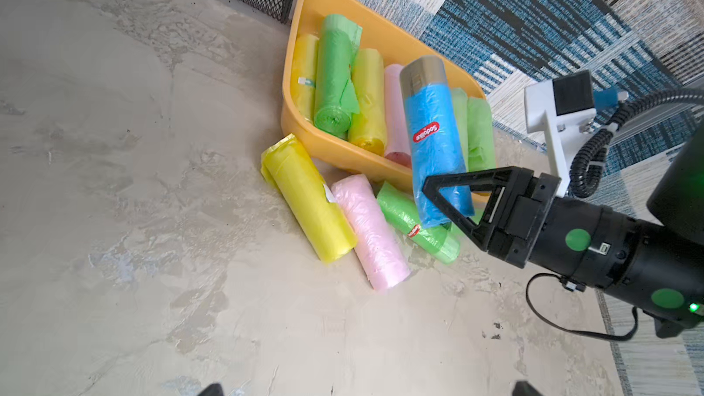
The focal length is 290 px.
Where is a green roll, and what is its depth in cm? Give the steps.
Pixel: (432, 242)
Endpoints: (376, 195), (459, 251)
Size in pixels = √((459 − 376)² + (251 − 195)²) = 100 px
Actual size ≈ 14.2 cm
Distance = focal length × actual size / size in pixels = 290 × 14.2 / 100 = 41.2 cm
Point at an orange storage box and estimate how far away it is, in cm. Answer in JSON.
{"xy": [392, 33], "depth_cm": 45.3}
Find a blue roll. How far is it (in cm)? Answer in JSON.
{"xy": [438, 147], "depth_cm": 28.5}
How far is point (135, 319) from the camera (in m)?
0.247
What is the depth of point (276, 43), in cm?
41.8
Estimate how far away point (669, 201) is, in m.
0.192
